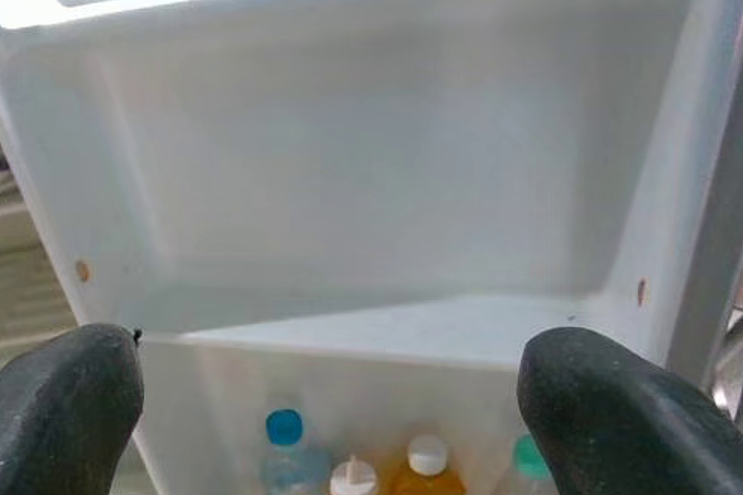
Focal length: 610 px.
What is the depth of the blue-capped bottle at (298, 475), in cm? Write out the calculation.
Real size: about 6.1 cm
Opposite edges: (261, 474), (327, 476)
Size in the image = sqrt((327 - 261)^2 + (476 - 474)^2) = 66 px
Distance = focal length * real size / size in the image = 610 * 6.1 / 66 = 56.4 cm
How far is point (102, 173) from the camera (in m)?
0.397
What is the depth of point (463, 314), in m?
0.403
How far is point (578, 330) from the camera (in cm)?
9.0
